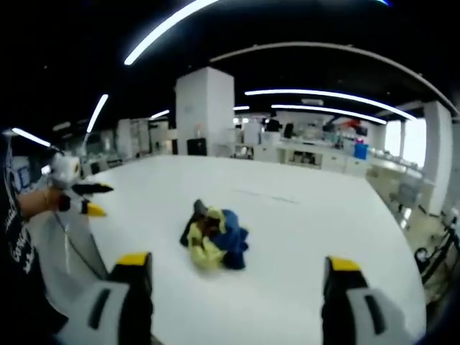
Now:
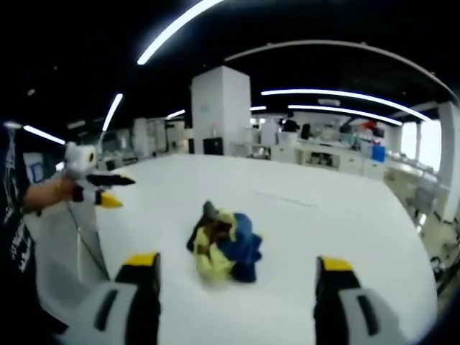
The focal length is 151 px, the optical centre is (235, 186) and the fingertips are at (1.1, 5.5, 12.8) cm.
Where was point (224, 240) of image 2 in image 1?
[215, 233]
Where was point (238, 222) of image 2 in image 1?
[226, 217]
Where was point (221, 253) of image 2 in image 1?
[213, 244]
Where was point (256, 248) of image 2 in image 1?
[244, 239]
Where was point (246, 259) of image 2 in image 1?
[235, 249]
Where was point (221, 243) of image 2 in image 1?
[212, 236]
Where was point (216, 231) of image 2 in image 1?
[208, 226]
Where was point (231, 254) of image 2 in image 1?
[221, 245]
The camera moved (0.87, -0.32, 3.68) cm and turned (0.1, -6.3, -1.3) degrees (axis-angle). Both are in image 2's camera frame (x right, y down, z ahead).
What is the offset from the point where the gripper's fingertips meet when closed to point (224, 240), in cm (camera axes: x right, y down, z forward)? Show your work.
Match in image 1: (215, 233)
Lens distortion: small
Corrected for the turn = (215, 233) rotated by (-0.1, 6.3, 1.3) degrees = (231, 233)
Parallax in x = 231 - 224 = 7 px, too small to triangulate
Depth by eye ≈ 26.6 cm
Right of the camera ≈ -2.0 cm
Down from the camera ≈ 10.0 cm
Offset = (right, down, depth) - fingertips = (-2.0, 10.0, 26.6) - (1.1, 5.5, 12.8) = (-3.1, 4.5, 13.8) cm
Between the fingers? no
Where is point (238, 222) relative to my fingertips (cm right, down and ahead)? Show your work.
Match in image 1: (226, 217)
Lens distortion: small
Corrected for the turn = (226, 217) rotated by (-0.1, 6.3, 1.3) degrees = (242, 217)
Parallax in y = 217 - 222 = -5 px, too small to triangulate
Depth by eye ≈ 30.2 cm
Right of the camera = (x - centre x) * depth / focal length = (238 - 235) * 30.2 / 151 = 0.6 cm
Down from the camera = (y - centre y) * depth / focal length = (222 - 186) * 30.2 / 151 = 7.2 cm
Offset = (right, down, depth) - fingertips = (0.6, 7.2, 30.2) - (1.1, 5.5, 12.8) = (-0.5, 1.7, 17.4) cm
Between the fingers? no
